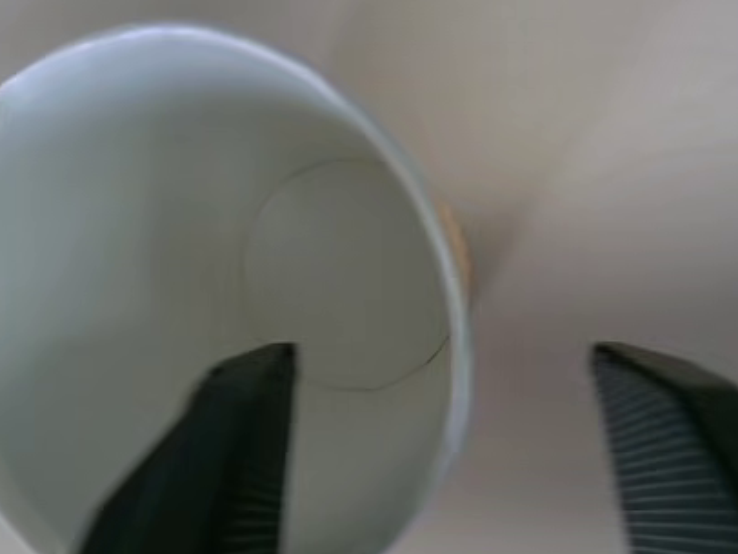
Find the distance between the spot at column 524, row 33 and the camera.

16.0 centimeters.

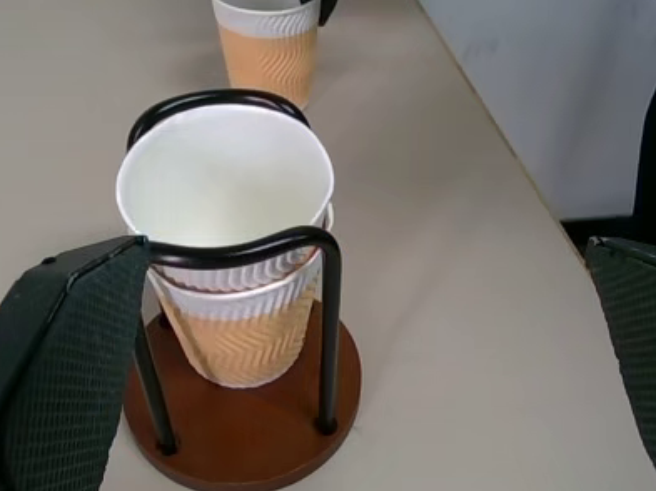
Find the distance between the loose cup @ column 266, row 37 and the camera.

38.6 centimeters.

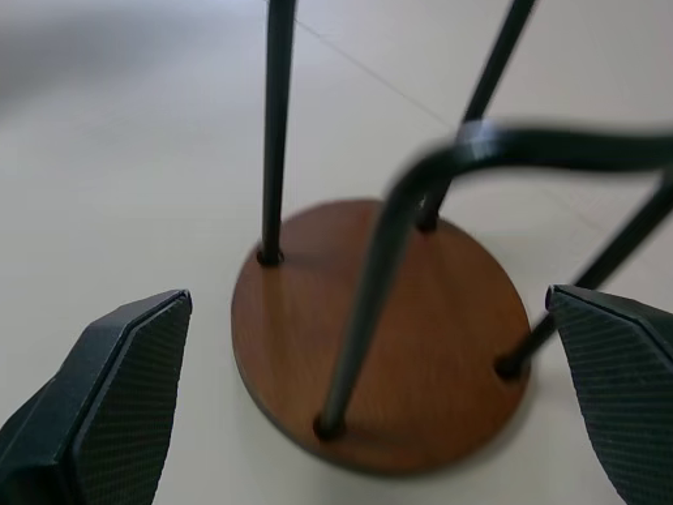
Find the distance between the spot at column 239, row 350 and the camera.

16.3 centimeters.

